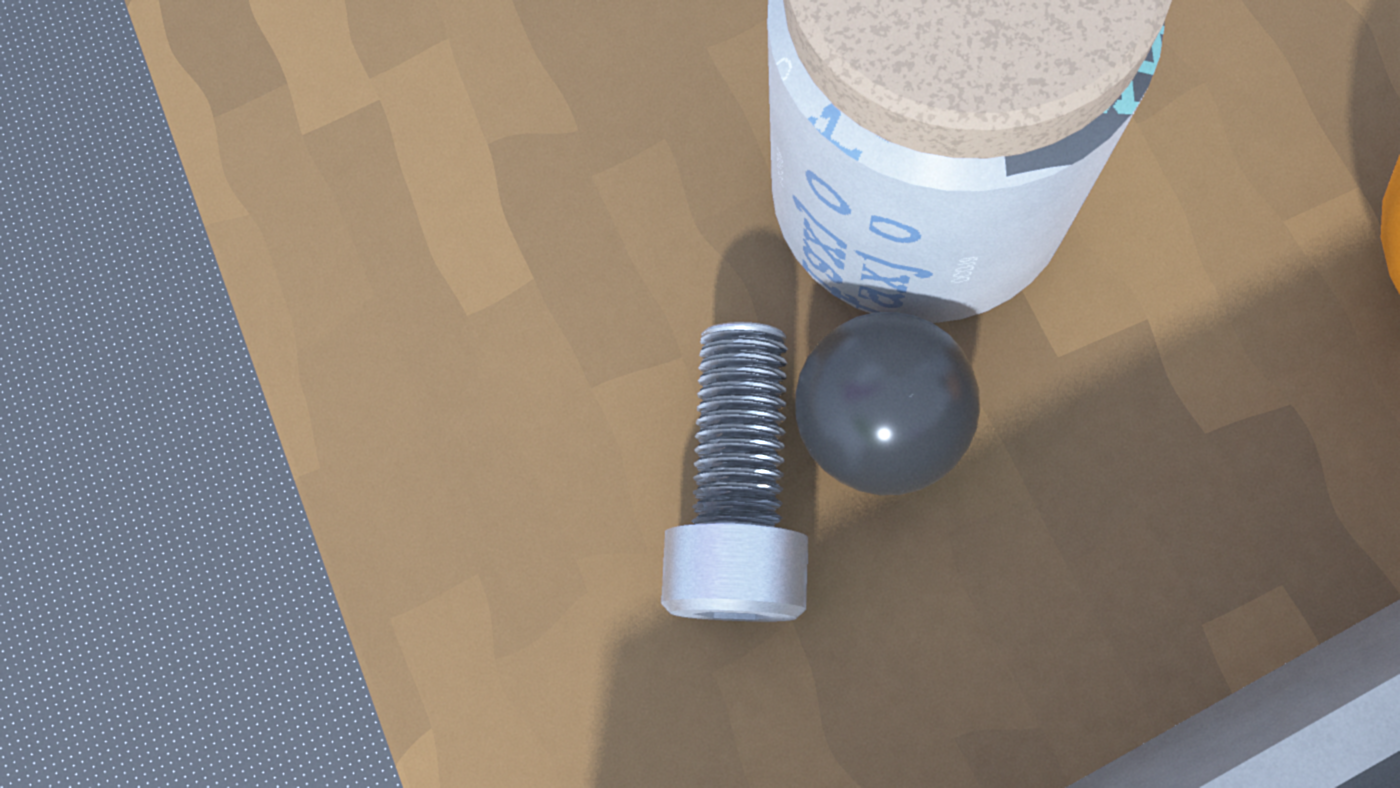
### Estimate the ball seen at (887, 403)'s real width, not how big it looks in the image. Use a full sentence.
To grasp the ball seen at (887, 403), the gripper must open about 1.5 inches.

